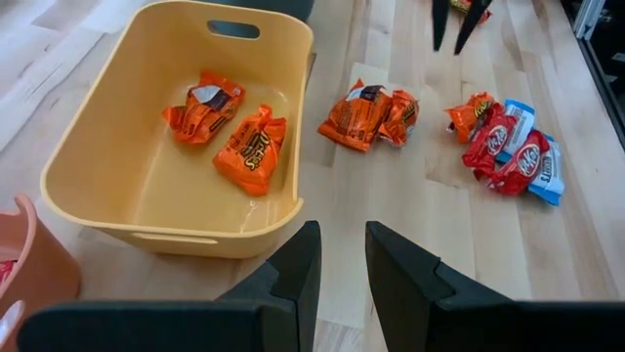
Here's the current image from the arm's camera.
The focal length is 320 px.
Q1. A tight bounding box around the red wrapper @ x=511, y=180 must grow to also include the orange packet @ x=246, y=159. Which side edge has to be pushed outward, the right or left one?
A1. left

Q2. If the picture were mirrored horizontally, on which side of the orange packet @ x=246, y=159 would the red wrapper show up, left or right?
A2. left

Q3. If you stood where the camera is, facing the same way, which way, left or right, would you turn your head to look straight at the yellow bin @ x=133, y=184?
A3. left

